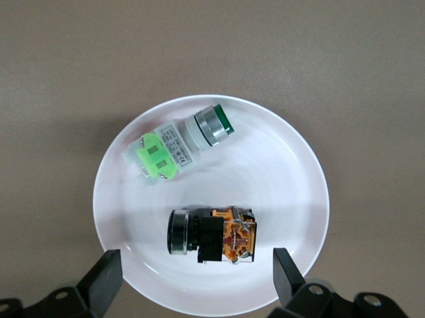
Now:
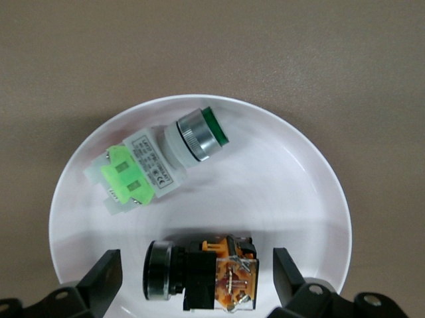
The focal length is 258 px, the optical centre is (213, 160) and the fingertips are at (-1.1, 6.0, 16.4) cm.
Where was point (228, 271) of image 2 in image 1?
[233, 231]
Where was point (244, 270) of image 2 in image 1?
[245, 231]
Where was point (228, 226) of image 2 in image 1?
[232, 199]
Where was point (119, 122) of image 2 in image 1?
[149, 116]
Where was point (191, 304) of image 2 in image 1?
[204, 257]
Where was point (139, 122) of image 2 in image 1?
[163, 116]
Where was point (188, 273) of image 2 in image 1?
[202, 233]
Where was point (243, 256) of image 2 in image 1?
[244, 220]
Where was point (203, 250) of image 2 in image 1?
[213, 216]
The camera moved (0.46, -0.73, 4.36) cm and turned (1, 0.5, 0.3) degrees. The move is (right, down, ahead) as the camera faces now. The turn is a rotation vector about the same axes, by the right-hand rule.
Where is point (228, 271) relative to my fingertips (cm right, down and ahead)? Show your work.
In image 1: (233, 231)
Lens distortion: small
Corrected for the turn = (233, 231) rotated by (-1, -0.5, -0.3) degrees = (231, 236)
Shift in y = 236 - 271 = -35 px
Pixels from centre = 236 - 160 = 76 px
Depth = (focal length * move down - pixels from centre * move ahead) / shift = (258 * (-0.73) - 76 * 4.36) / (-35) = (-188.34 - 331.36) / (-35) = -519.7 / (-35) = 14.8 cm
Right of the camera = (x - centre x) * depth / focal length = (228 - 213) * 14.8 / 258 = 0.9 cm
Down from the camera = (y - centre y) * depth / focal length = (271 - 160) * 14.8 / 258 = 6.4 cm
From the fingertips = (right, down, depth) - fingertips = (0.9, 6.4, 14.8) - (-1.1, 6.0, 16.4) = (2.0, 0.4, -1.6) cm
Between the fingers? yes
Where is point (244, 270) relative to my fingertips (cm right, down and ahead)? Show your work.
In image 1: (245, 231)
Lens distortion: small
Corrected for the turn = (245, 231) rotated by (-1, -0.5, -0.3) degrees = (243, 236)
Shift in y = 236 - 270 = -34 px
Pixels from centre = 236 - 160 = 76 px
Depth = (focal length * move down - pixels from centre * move ahead) / shift = (258 * (-0.73) - 76 * 4.36) / (-34) = (-188.34 - 331.36) / (-34) = -519.7 / (-34) = 15.3 cm
Right of the camera = (x - centre x) * depth / focal length = (244 - 213) * 15.3 / 258 = 1.8 cm
Down from the camera = (y - centre y) * depth / focal length = (270 - 160) * 15.3 / 258 = 6.5 cm
From the fingertips = (right, down, depth) - fingertips = (1.8, 6.5, 15.3) - (-1.1, 6.0, 16.4) = (2.9, 0.5, -1.1) cm
Between the fingers? maybe
